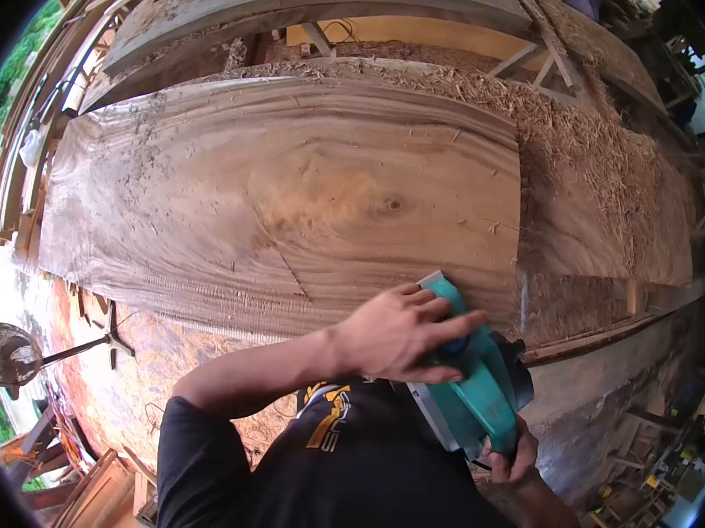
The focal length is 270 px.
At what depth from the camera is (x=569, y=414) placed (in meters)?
1.323

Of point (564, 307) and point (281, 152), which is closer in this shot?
point (281, 152)

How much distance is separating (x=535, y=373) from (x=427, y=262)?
149.5cm

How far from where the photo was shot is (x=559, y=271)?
1.394ft

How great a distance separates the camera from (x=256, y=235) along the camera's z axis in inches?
14.77

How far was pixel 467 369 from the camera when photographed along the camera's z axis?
26.9 centimetres

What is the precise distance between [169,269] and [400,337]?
37.9 centimetres

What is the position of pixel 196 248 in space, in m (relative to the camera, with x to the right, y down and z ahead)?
(-0.247, -0.026, 0.377)

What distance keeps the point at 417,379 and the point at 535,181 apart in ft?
1.428

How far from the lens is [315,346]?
0.868 ft

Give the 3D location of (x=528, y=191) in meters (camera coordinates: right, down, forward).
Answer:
(0.331, -0.139, 0.421)

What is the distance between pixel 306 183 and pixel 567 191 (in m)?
0.519

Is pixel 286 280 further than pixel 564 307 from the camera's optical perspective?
No

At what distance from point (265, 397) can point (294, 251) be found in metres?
0.199

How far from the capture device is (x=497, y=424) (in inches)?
8.15

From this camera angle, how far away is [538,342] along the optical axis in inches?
51.94

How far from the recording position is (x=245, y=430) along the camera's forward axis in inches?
52.04

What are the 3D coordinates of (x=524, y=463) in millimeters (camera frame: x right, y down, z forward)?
(212, 251, 218)

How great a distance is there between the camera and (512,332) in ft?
4.225

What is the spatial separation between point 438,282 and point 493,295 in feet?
0.342
